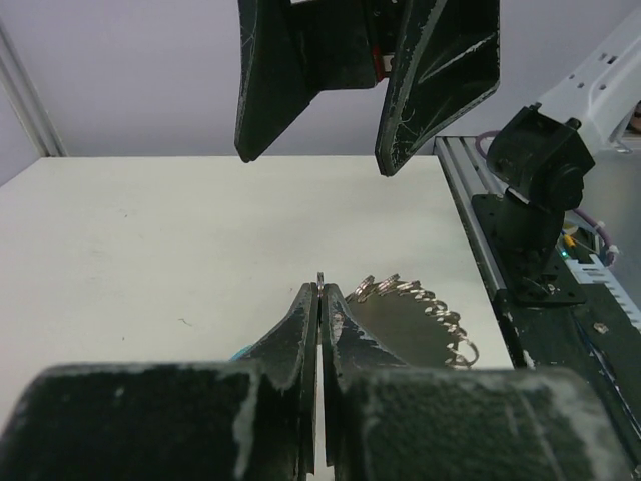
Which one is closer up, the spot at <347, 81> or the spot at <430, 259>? The spot at <347, 81>
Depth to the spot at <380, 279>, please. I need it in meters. About 0.427 metres
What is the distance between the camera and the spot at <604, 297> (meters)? About 0.392 metres
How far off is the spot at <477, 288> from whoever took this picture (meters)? About 0.414 metres
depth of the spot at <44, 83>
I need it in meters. About 0.675 metres
